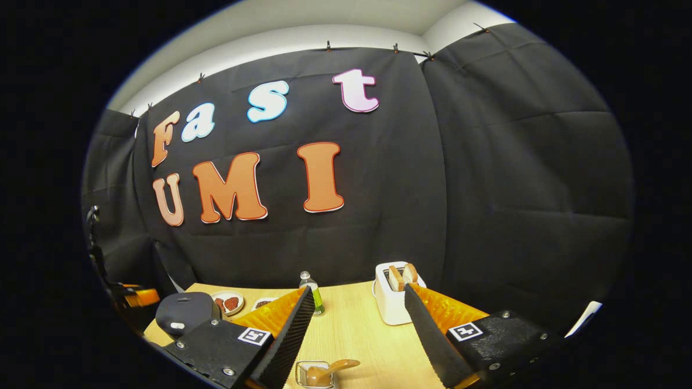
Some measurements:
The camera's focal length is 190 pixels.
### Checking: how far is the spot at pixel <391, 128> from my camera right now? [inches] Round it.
30 inches

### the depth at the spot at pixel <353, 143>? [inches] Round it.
29 inches

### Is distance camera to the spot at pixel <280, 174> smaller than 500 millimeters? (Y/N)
N

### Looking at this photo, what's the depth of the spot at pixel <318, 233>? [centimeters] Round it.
75 centimeters

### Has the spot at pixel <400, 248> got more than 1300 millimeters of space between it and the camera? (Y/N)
N

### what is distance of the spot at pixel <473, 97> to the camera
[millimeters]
548 millimeters

